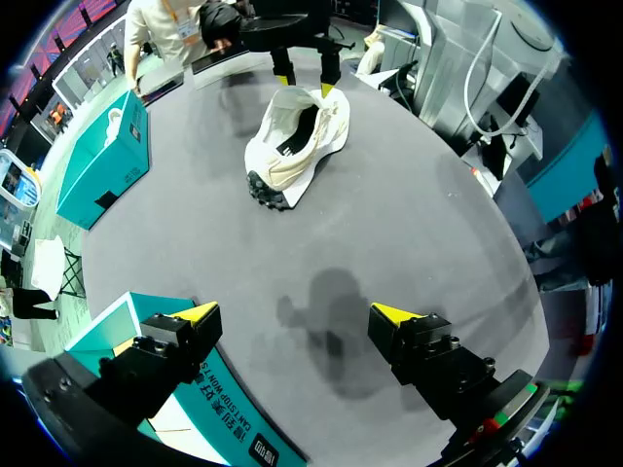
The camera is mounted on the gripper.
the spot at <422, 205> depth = 0.32 m
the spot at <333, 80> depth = 0.22 m
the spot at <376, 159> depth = 0.36 m
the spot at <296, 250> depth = 0.31 m
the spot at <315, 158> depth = 0.32 m
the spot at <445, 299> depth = 0.27 m
